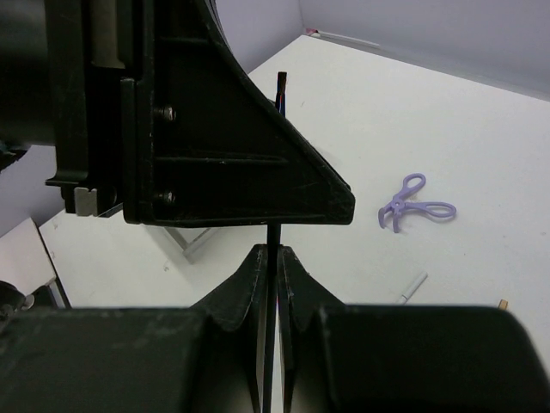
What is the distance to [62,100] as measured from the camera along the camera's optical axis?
0.100 metres

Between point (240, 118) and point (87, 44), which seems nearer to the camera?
point (87, 44)

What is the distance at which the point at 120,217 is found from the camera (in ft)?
1.880

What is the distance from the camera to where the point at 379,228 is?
43.0 centimetres

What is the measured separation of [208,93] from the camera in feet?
0.380

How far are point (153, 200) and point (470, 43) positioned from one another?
633mm

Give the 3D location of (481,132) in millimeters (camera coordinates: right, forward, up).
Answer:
(301, 481, 105)

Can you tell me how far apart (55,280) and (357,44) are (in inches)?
28.69

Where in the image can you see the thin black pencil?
(272,237)

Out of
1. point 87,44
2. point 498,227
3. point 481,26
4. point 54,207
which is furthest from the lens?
point 54,207

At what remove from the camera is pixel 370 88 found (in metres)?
0.607

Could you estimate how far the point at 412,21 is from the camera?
2.002ft

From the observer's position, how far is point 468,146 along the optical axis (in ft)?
1.546

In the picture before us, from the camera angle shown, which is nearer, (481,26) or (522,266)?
(522,266)

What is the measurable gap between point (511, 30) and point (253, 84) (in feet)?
1.870

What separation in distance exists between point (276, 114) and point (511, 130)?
0.489m

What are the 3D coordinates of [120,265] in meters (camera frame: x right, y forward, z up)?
(-0.228, 0.507, -0.091)

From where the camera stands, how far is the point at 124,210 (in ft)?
0.384
